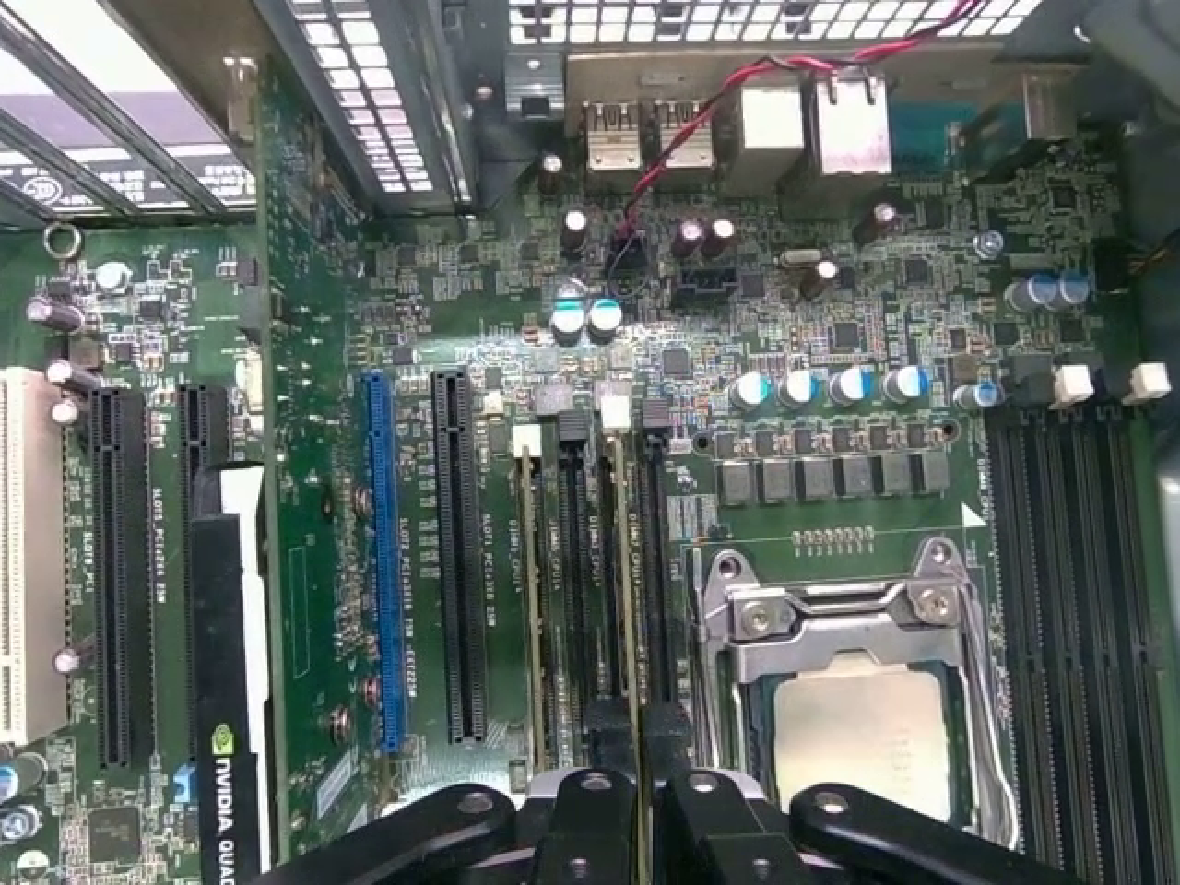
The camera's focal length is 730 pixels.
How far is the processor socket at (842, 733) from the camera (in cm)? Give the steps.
Real size ≈ 4.3 cm
Opposite edges: (776, 732), (947, 737)
Apparent size = √((947 − 776)² + (737 − 732)²) = 171 px
Depth = focal length × real size ÷ apparent size = 730 × 4.3 ÷ 171 = 18.4 cm
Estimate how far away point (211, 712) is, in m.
0.11
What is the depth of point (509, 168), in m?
0.19
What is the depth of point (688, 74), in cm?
16.4
